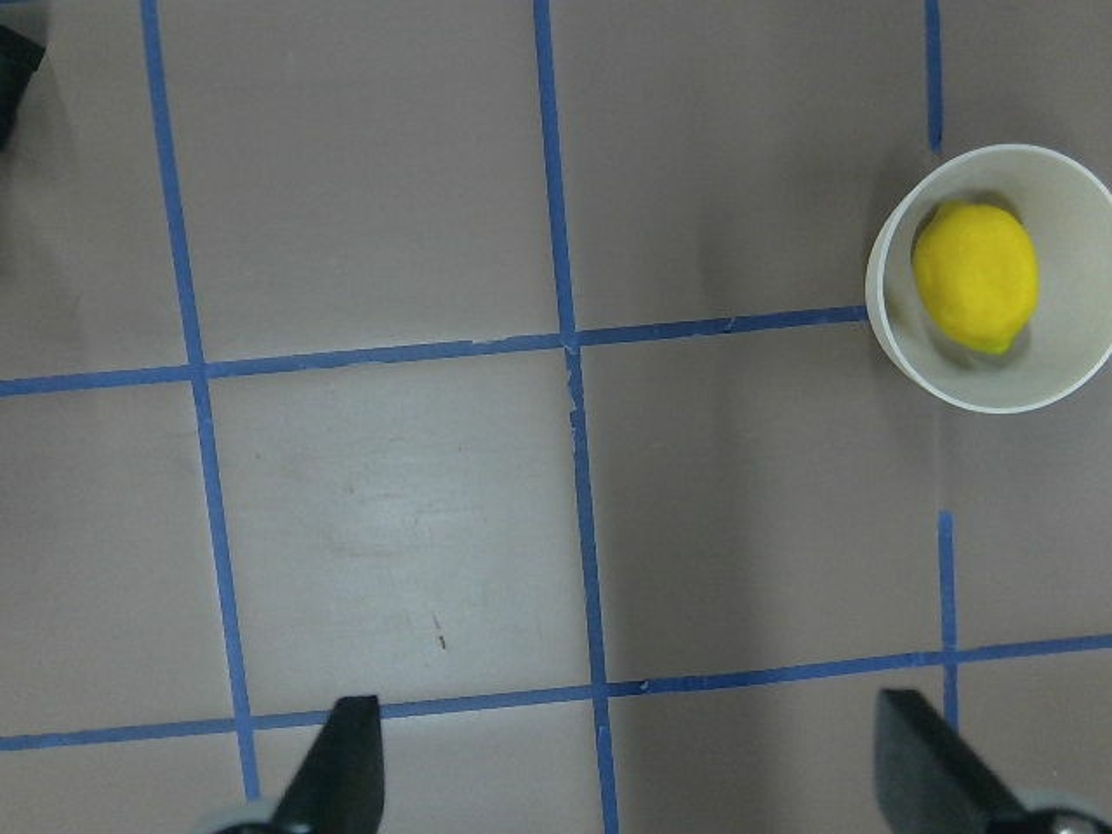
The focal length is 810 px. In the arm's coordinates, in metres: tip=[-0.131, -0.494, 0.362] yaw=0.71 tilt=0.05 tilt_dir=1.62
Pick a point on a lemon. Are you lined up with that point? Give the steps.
Lemon: at (975, 261)
Spot straight below the gripper: (565, 468)
Gap right in the image ≈ 0.237 m
Gap up in the image ≈ 0.123 m
Image right, in the arm's axes = (cos(yaw), sin(yaw)) = (cos(0.71), sin(0.71)) = (0.758, 0.652)
Image up, in the arm's axes = (-sin(yaw), cos(yaw)) = (-0.652, 0.758)
Move = gap right × image right + gap up × image up = 0.237 × (0.758, 0.652) + 0.123 × (-0.652, 0.758) = (0.099, 0.248) m
New position = tip + move = (-0.131, -0.494) + (0.099, 0.248) = (-0.032, -0.246) m
Distance to move = √(0.099² + 0.248²) = 0.267 m
Lined up (within 0.02 m)? 0.267 ≥ 0.02, so no
